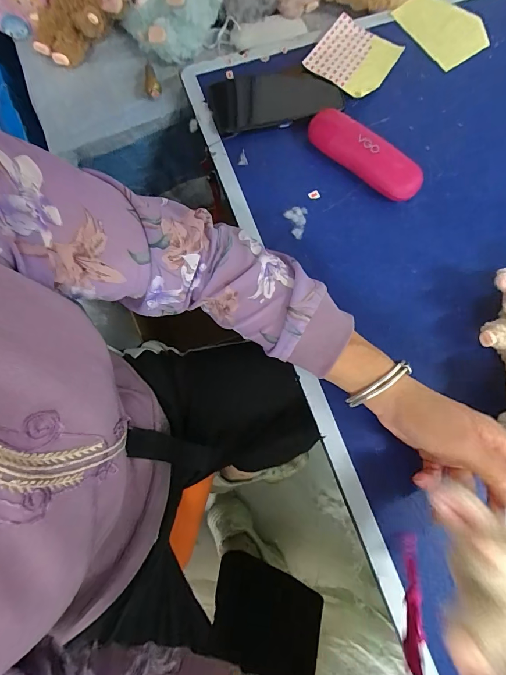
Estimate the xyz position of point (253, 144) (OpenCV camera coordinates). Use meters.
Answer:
(0.002, -0.242, 0.423)

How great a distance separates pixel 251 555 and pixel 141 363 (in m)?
0.461

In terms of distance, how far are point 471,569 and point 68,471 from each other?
0.274 m

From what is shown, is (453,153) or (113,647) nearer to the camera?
(113,647)

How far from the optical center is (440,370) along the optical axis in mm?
368

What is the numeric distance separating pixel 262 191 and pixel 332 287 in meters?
0.146

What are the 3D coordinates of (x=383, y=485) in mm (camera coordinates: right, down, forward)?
(131, 147, 352)

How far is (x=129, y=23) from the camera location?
463mm

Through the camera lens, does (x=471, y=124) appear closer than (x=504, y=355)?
No

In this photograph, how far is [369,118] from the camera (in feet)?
1.428

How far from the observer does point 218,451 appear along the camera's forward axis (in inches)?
19.61

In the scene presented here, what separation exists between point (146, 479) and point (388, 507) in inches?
10.40

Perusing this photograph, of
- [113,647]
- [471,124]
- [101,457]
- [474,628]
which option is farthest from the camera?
[471,124]

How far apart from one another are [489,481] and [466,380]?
13.7 centimetres

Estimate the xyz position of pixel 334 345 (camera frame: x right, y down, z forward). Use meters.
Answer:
(0.075, 0.007, 0.314)

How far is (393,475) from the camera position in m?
0.353

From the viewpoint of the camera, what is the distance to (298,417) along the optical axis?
1.637ft

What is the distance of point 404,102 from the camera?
1.423ft

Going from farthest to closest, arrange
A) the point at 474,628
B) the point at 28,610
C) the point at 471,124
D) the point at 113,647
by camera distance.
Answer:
the point at 471,124
the point at 113,647
the point at 28,610
the point at 474,628

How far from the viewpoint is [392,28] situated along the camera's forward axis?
0.458 meters

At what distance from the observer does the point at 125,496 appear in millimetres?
396

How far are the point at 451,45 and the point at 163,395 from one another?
2.053 feet

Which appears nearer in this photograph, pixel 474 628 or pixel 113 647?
pixel 474 628
